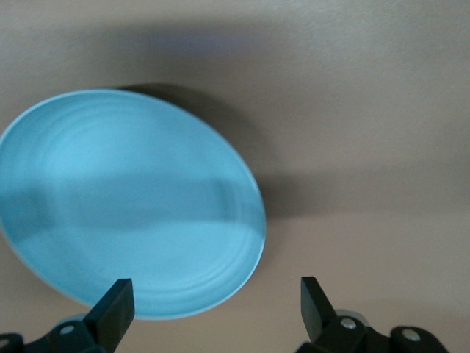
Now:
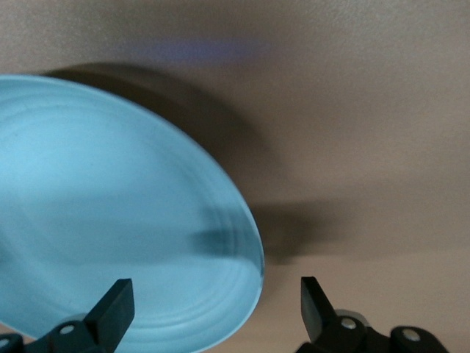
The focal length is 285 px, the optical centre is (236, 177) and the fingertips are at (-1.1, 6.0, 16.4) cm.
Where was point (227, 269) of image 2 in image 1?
[234, 240]
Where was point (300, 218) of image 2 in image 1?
[294, 191]
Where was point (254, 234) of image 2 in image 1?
[260, 204]
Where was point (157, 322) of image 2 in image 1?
[172, 288]
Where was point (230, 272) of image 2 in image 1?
[236, 242]
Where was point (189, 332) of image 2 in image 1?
[199, 295]
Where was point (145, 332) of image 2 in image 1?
[162, 297]
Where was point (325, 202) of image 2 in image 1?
[312, 179]
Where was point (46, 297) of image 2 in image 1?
[82, 265]
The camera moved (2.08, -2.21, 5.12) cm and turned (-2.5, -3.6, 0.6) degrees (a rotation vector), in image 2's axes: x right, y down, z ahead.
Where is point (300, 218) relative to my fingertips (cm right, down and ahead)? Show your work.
In image 1: (294, 191)
Lens distortion: small
Corrected for the turn = (294, 191) rotated by (2.5, 3.6, -0.6) degrees = (313, 178)
Disparity in y = 178 - 218 = -40 px
Pixels from centre = 178 - 177 = 1 px
Depth = (focal length * move down - pixels from centre * move ahead) / disparity = (285 * (-2.21) - 1 * 5.12) / (-40) = (-629.85 - 5.12) / (-40) = -634.97 / (-40) = 15.9 cm
Right of the camera = (x - centre x) * depth / focal length = (300 - 236) * 15.9 / 285 = 3.6 cm
Down from the camera = (y - centre y) * depth / focal length = (218 - 177) * 15.9 / 285 = 2.3 cm
From the fingertips = (right, down, depth) - fingertips = (3.6, 2.3, 15.9) - (-1.1, 6.0, 16.4) = (4.7, -3.7, -0.5) cm
Would closing now pinch that exact spot? no
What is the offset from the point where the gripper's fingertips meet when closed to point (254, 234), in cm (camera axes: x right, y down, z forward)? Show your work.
In image 1: (260, 204)
Lens distortion: small
Corrected for the turn = (260, 204) rotated by (2.5, 3.6, -0.6) degrees = (278, 191)
Disparity in y = 191 - 234 = -43 px
Pixels from centre = 191 - 177 = 14 px
Depth = (focal length * move down - pixels from centre * move ahead) / disparity = (285 * (-2.21) - 14 * 5.12) / (-43) = (-629.85 - 71.68) / (-43) = -701.53 / (-43) = 16.3 cm
Right of the camera = (x - centre x) * depth / focal length = (254 - 236) * 16.3 / 285 = 1.0 cm
Down from the camera = (y - centre y) * depth / focal length = (234 - 177) * 16.3 / 285 = 3.3 cm
From the fingertips = (right, down, depth) - fingertips = (1.0, 3.3, 16.3) - (-1.1, 6.0, 16.4) = (2.1, -2.7, -0.1) cm
Would closing now pinch that exact spot? no
